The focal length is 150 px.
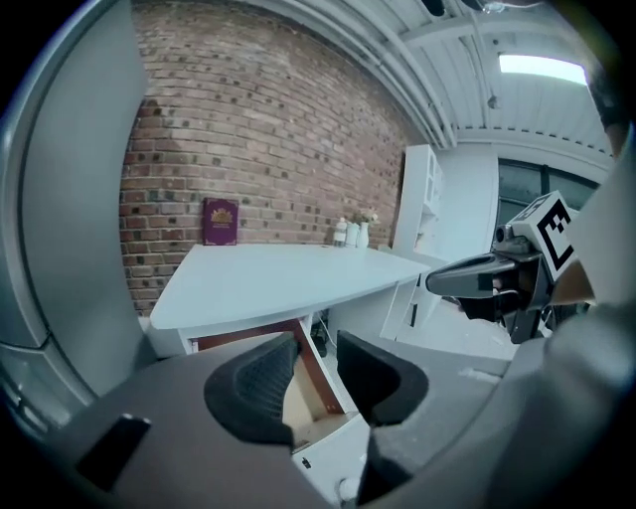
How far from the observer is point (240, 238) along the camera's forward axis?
2.394 feet

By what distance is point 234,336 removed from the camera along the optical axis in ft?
1.007

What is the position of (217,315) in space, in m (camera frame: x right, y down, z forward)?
(-0.166, 0.099, 0.211)

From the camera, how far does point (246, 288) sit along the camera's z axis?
0.316 m

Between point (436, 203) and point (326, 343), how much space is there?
2.107 metres

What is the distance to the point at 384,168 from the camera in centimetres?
125.5

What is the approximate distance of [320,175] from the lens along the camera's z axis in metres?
0.901

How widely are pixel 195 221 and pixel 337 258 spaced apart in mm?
700

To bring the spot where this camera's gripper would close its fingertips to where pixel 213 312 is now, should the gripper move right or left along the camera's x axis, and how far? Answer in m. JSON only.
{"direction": "left", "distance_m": 0.185}

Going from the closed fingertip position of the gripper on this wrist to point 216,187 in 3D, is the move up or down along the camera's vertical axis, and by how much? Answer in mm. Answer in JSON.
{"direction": "up", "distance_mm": 376}

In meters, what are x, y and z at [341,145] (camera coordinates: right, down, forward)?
(0.164, -0.783, 0.922)

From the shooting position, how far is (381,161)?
1206mm

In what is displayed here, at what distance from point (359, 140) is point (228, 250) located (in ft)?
3.972

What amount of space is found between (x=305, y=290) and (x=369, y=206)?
1153mm

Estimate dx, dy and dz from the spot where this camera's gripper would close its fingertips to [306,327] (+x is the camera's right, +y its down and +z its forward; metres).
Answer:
(-0.041, 0.153, 0.297)

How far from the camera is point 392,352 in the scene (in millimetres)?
73

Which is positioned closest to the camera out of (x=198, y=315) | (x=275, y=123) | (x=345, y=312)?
(x=198, y=315)

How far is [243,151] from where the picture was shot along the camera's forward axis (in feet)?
2.010

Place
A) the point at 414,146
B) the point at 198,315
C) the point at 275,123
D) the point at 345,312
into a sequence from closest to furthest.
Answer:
the point at 198,315 → the point at 275,123 → the point at 345,312 → the point at 414,146

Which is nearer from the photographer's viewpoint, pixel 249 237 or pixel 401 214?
pixel 249 237

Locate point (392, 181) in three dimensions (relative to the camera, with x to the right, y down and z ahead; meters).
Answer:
(0.769, -0.776, 1.383)

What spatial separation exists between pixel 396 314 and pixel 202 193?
141.2 cm

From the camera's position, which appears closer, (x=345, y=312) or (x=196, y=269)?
(x=196, y=269)

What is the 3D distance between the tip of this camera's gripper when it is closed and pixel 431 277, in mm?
138

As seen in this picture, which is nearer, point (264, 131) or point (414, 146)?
point (264, 131)

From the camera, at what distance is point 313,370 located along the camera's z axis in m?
0.351

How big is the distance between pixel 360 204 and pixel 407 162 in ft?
2.833
